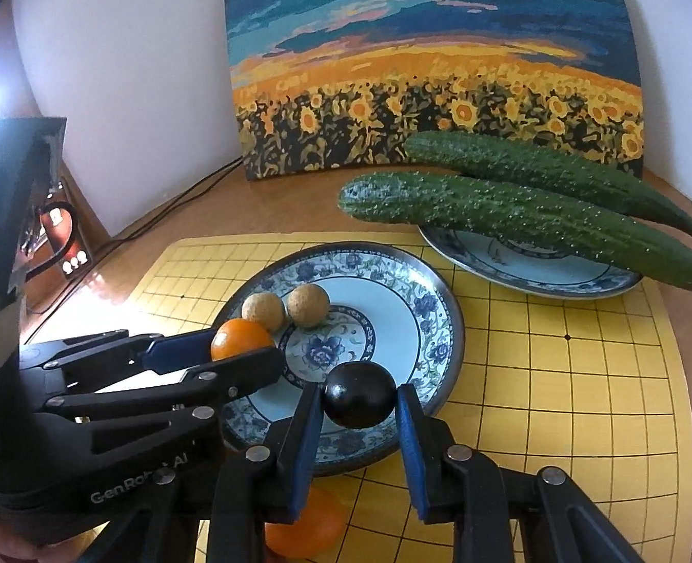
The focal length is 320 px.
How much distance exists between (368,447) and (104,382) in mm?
132

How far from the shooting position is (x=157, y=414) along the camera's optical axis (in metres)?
0.078

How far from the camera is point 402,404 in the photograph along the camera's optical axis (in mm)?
102

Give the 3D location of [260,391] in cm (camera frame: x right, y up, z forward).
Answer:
(-4.7, -5.9, 16.0)

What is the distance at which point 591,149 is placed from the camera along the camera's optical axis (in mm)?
239

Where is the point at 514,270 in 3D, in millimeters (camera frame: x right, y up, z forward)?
(101, 8, 172)

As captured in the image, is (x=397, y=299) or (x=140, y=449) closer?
(x=140, y=449)

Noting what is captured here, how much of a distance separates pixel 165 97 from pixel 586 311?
1.855 ft

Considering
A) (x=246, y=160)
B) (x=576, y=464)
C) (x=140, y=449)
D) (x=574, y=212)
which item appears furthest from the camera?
(x=246, y=160)

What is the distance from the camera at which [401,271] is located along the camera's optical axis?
19.2 centimetres

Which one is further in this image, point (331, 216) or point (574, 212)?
point (331, 216)

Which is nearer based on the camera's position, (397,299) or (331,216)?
(397,299)

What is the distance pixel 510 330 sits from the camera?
0.156 metres

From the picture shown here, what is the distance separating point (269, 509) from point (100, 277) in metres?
0.452

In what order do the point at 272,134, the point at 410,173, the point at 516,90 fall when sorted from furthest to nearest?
1. the point at 272,134
2. the point at 516,90
3. the point at 410,173

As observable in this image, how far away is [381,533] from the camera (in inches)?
3.94

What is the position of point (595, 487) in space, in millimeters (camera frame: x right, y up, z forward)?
(111, -89, 84)

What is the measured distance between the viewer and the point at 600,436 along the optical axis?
0.326ft

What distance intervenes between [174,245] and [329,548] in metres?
0.334

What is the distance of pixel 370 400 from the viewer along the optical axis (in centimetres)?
10.6

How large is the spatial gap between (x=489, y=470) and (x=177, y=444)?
84 millimetres

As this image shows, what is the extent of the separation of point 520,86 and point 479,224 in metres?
0.215

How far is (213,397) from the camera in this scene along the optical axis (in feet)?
0.336
